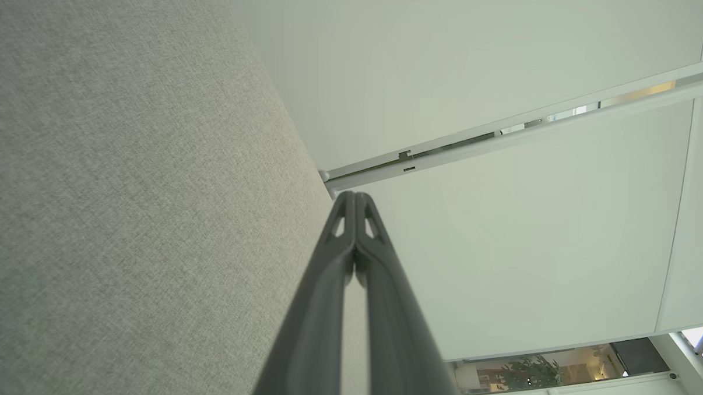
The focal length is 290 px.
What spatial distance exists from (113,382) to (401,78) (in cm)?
74.3

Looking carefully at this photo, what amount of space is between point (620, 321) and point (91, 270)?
60.06 inches

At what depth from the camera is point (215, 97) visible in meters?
0.255

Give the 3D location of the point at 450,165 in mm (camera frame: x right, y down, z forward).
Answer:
(287, -95, 824)

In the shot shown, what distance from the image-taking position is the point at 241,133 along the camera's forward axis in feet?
0.917

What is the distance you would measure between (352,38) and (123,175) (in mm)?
649

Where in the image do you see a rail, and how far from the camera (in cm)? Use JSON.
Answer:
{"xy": [496, 138], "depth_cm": 76.2}

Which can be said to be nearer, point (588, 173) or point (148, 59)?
point (148, 59)

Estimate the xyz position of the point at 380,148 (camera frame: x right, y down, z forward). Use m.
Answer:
(0.086, -0.145, 0.822)

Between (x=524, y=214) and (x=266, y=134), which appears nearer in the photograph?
(x=266, y=134)

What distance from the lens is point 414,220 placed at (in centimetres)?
93.5

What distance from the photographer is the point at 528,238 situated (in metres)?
0.918

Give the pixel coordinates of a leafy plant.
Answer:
[526,373]

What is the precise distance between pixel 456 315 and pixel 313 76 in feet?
3.373

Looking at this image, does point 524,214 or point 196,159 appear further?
point 524,214

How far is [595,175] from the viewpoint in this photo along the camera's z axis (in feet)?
2.543

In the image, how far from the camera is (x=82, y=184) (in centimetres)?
14.2

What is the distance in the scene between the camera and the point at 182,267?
188 mm

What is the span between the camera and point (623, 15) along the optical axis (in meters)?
0.573
